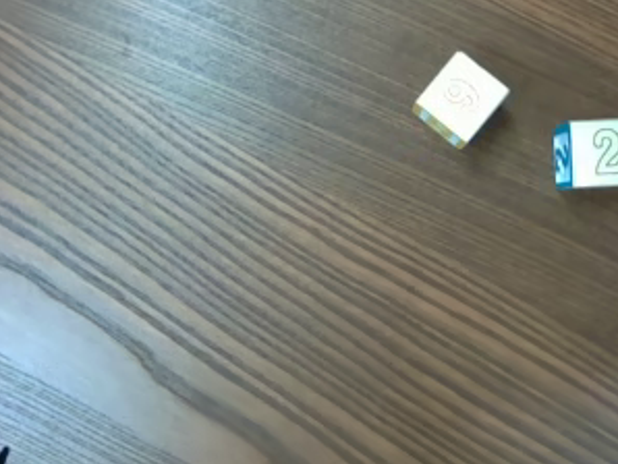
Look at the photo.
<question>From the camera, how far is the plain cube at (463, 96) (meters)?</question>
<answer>0.296 m.</answer>
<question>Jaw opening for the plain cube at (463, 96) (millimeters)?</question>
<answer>28 mm.</answer>
